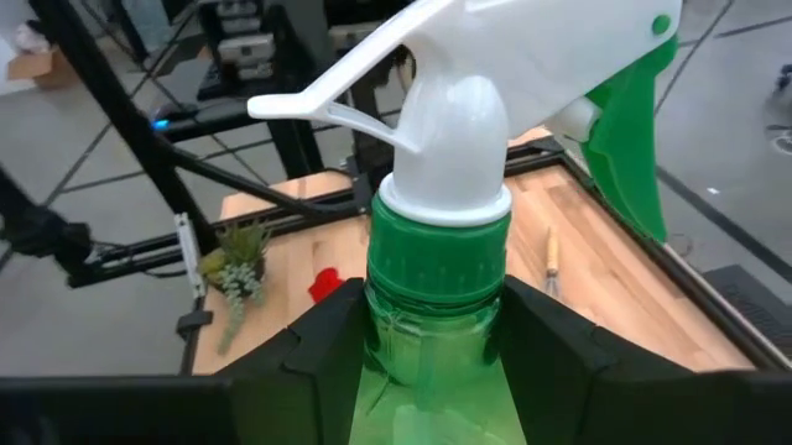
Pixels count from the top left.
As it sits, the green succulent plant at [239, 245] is eleven centimetres tall.
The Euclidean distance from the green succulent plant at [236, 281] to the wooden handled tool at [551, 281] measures forty-nine centimetres.
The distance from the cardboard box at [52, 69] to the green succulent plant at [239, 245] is five hundred sixty-four centimetres.
